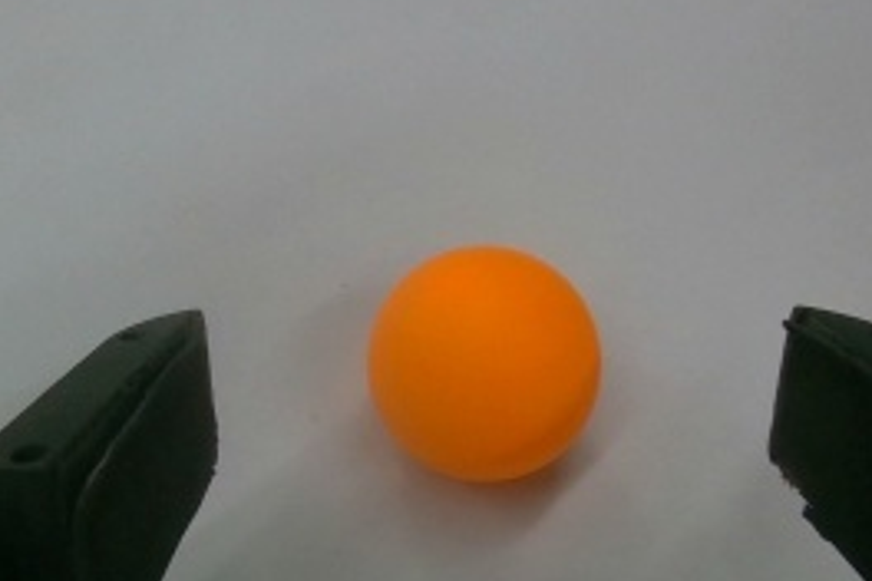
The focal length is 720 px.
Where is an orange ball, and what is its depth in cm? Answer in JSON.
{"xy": [483, 344], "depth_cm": 10.8}
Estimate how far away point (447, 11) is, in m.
0.21
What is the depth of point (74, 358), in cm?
13.5
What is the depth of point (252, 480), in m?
0.13
